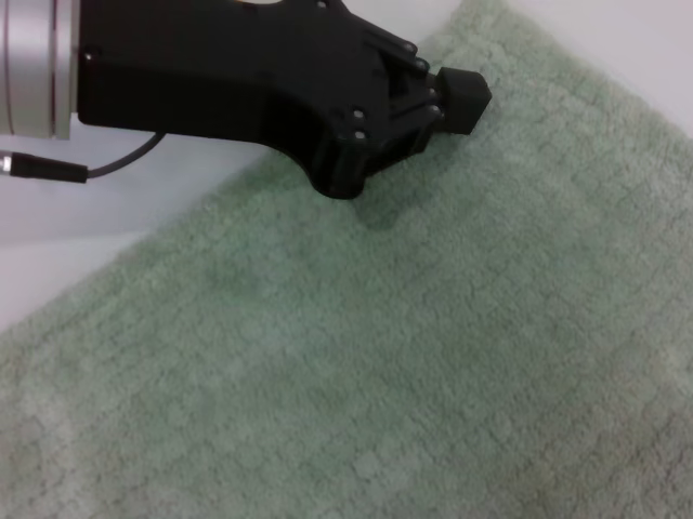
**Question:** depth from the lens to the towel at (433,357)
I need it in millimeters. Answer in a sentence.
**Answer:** The distance between the lens and the towel at (433,357) is 223 mm.

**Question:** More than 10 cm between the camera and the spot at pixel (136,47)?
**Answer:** yes

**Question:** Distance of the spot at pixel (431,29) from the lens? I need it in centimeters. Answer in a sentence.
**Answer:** From where the picture was taken, the spot at pixel (431,29) is about 28.4 cm away.

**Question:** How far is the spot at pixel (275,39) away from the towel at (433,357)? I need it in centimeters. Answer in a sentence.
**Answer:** The 3D distance between the spot at pixel (275,39) and the towel at (433,357) comes to 11.8 cm.

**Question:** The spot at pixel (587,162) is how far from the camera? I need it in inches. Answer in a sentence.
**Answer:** Relative to the camera, the spot at pixel (587,162) sits at a depth of 9.7 in.

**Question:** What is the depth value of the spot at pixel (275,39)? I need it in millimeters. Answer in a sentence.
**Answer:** From the lens, the spot at pixel (275,39) is about 214 mm away.

